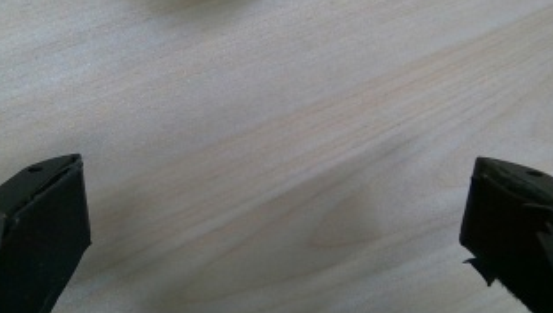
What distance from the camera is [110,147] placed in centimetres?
10.7

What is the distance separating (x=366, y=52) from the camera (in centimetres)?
12.4

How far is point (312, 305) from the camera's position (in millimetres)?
115

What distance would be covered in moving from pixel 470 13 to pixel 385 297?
96 mm

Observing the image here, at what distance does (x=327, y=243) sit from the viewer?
4.60 inches

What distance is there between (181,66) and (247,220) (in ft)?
0.164

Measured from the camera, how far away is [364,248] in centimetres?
11.9

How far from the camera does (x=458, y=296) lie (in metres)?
0.123

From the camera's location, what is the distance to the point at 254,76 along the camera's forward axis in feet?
0.383

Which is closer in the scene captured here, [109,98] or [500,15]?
[109,98]

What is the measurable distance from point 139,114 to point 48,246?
4.9 cm

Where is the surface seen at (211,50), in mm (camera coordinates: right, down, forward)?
(-20, -32, 115)

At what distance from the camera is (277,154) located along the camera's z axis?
0.116 meters

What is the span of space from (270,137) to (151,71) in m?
0.040

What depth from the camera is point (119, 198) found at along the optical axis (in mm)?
107

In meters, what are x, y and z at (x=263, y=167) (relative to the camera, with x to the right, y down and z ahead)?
(-0.004, 0.003, 0.115)

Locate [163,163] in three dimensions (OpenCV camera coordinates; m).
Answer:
(-0.033, 0.002, 0.110)

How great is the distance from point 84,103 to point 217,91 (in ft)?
0.128

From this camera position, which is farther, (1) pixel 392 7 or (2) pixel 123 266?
(1) pixel 392 7

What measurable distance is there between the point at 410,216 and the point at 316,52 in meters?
0.058
